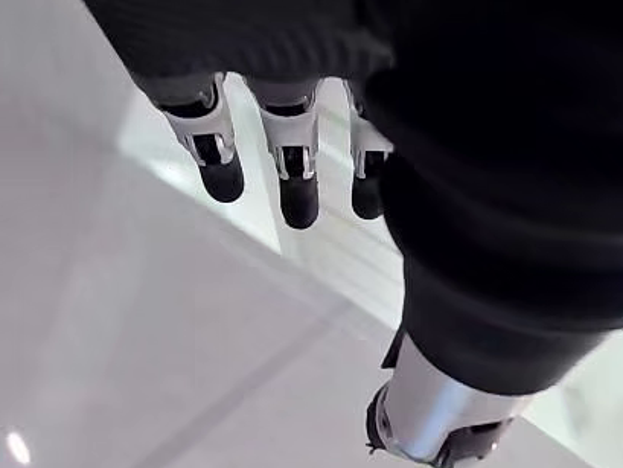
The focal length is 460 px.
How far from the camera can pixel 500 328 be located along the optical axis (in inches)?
2.61

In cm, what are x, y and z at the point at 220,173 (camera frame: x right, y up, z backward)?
(-3.7, 2.4, -19.7)

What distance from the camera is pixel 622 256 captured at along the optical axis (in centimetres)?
5.5

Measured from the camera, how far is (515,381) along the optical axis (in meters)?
0.077

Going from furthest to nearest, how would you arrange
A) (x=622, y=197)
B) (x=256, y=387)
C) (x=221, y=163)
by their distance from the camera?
(x=256, y=387) → (x=221, y=163) → (x=622, y=197)

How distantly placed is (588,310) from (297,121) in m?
0.133

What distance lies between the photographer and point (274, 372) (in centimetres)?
84.7

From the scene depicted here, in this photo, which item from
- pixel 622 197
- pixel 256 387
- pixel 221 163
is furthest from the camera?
pixel 256 387

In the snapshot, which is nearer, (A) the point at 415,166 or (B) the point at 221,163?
(A) the point at 415,166

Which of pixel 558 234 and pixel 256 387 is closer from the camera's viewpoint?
pixel 558 234

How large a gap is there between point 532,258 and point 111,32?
0.069 metres

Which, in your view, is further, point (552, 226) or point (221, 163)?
point (221, 163)

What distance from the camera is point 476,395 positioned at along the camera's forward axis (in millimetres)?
82

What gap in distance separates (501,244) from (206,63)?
52 mm

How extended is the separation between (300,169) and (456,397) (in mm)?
132

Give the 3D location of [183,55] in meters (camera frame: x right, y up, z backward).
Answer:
(-0.019, 0.027, -0.075)

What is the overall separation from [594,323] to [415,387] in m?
0.042

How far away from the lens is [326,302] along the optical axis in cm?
102.8

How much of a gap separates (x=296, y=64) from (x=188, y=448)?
766 millimetres

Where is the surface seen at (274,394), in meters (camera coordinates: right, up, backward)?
(-0.067, -0.293, -0.817)

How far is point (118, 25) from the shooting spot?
0.240 ft

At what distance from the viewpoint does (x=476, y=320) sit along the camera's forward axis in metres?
0.066

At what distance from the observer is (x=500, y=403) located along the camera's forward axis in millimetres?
84
